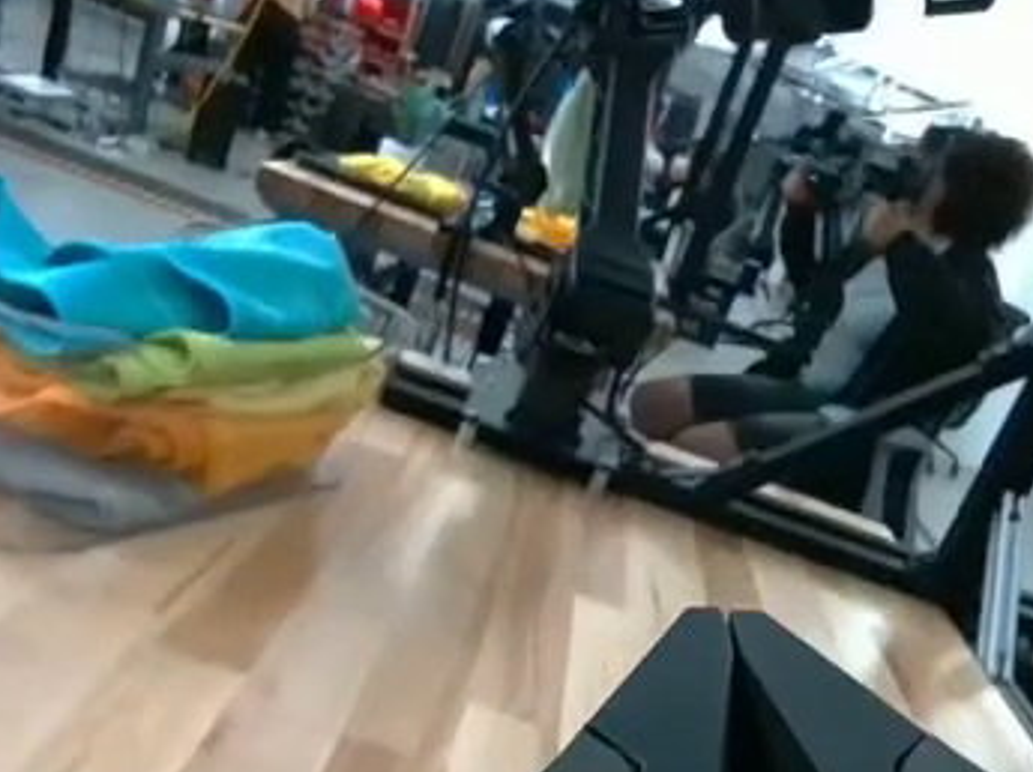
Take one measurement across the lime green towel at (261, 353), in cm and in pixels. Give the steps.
Physical size ~ 15.8 cm
Edge pixels: (64, 375), (371, 342)
Size in the image = sqrt((371 - 64)**2 + (375 - 342)**2) = 309 px
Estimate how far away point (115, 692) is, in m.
0.36
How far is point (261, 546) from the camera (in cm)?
49.6
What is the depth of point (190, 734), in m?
0.35
